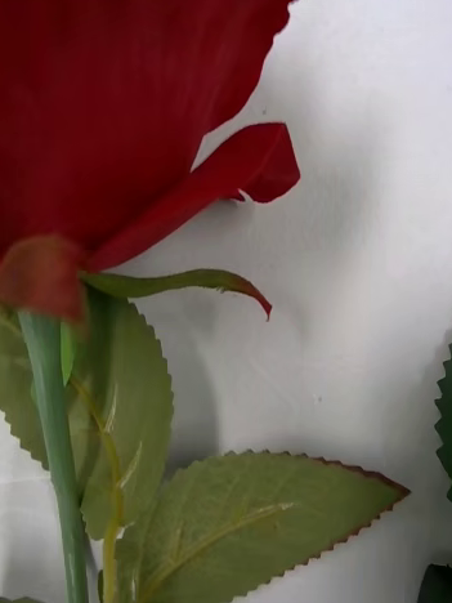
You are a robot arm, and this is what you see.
Seen from the camera, the surface at <102, 389> lies at a depth of 10.1 centimetres.
In camera coordinates, the surface at <182, 321> has a depth of 11.0 centimetres.
The distance of the surface at <358, 208> from the surface at <237, 429> is about 5.3 centimetres.
The estimated depth of the surface at <358, 208> from the camera is 10.8 centimetres.
The estimated depth of the surface at <237, 429> from the camera is 10.7 centimetres.
The surface at <178, 410> has a depth from the camera of 10.9 centimetres.
